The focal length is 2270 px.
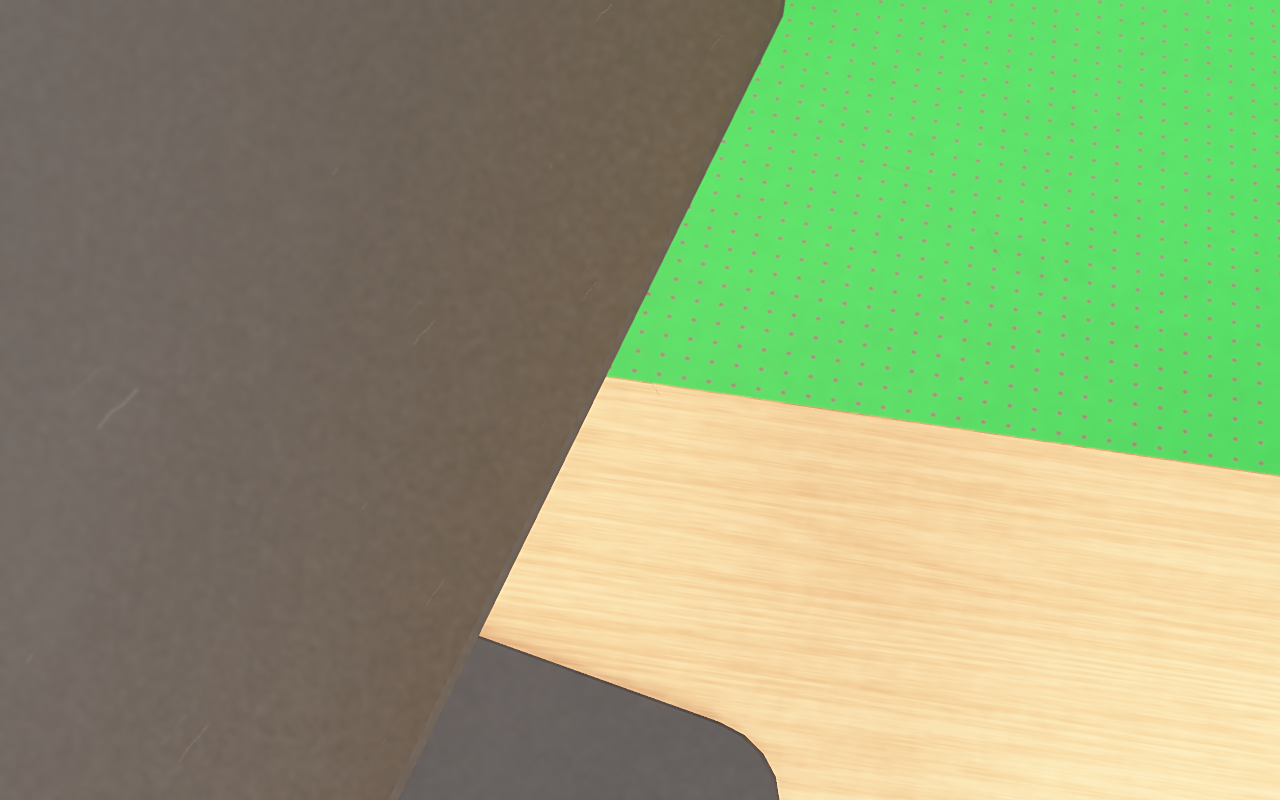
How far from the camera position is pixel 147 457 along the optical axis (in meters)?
0.319

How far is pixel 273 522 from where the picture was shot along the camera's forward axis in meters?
0.382

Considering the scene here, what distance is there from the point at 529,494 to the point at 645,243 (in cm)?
8.2

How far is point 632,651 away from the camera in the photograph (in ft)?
2.215

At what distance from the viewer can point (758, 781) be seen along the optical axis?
25.20 inches

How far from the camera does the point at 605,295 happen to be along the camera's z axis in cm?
58.2

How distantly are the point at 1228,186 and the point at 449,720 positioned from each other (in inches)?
50.04

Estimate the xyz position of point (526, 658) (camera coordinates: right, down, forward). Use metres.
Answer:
(-0.033, 0.075, 0.660)

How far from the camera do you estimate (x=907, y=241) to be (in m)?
1.729

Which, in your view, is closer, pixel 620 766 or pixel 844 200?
pixel 620 766

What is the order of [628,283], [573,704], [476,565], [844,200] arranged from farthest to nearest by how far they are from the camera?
[844,200] > [573,704] > [628,283] > [476,565]

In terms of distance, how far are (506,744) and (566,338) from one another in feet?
0.475

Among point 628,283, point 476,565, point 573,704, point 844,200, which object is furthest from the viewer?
point 844,200

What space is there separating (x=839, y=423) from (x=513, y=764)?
0.540 feet

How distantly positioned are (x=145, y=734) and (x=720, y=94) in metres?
0.338

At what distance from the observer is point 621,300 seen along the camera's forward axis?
1.983ft

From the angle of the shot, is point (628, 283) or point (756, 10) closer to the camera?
point (628, 283)

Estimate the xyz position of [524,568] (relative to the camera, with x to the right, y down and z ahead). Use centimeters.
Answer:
(-3.5, 5.1, 69.0)

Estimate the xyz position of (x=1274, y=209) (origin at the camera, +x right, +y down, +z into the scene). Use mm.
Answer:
(495, -149, 1767)

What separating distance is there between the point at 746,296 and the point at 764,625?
1.017 m

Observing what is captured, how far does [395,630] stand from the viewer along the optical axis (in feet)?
1.591

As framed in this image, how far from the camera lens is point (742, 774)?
25.24 inches

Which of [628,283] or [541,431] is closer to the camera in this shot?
[541,431]
